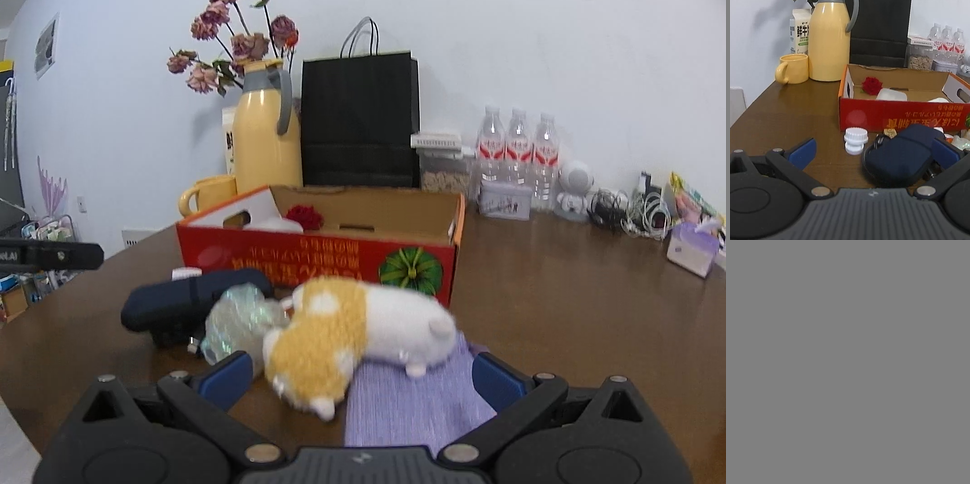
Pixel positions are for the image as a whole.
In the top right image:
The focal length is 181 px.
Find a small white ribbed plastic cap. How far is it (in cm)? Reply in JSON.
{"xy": [856, 141], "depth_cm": 28.6}
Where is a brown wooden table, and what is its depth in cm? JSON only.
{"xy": [778, 114], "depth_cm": 36.1}
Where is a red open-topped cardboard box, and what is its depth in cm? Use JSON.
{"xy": [899, 114], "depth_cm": 32.2}
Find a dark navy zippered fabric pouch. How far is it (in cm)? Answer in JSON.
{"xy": [899, 157], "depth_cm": 21.7}
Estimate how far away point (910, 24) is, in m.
0.77
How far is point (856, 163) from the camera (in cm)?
26.1
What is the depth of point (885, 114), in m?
0.32
